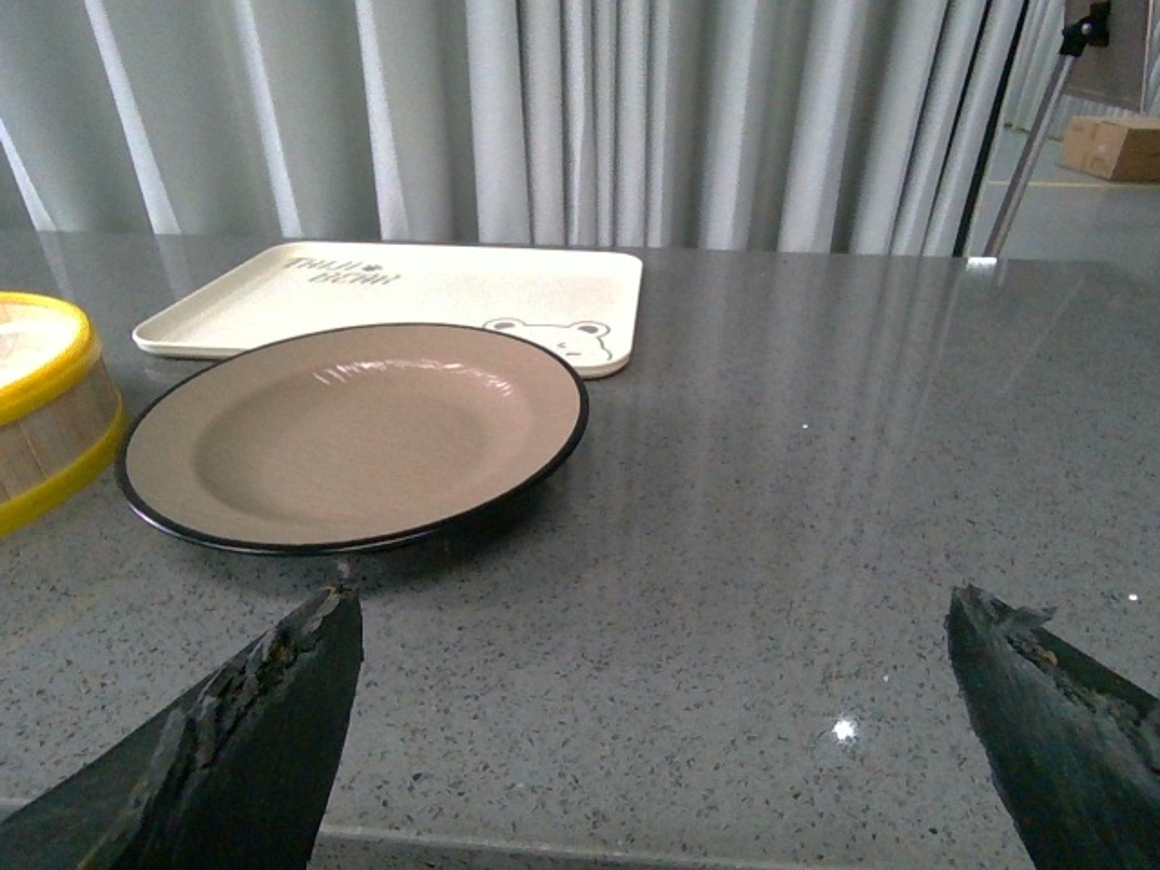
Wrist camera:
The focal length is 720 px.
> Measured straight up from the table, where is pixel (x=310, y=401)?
Around 2.8 cm
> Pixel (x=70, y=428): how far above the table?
Around 3.3 cm
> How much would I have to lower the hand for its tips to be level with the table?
Around 14.9 cm
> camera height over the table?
Around 22.0 cm
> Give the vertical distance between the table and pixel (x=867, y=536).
Around 0.0 cm
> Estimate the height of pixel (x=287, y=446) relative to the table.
Around 2.2 cm
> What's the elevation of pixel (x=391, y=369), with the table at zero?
Around 3.3 cm
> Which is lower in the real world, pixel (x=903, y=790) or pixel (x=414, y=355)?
Pixel (x=903, y=790)
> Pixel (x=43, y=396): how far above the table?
Around 5.8 cm
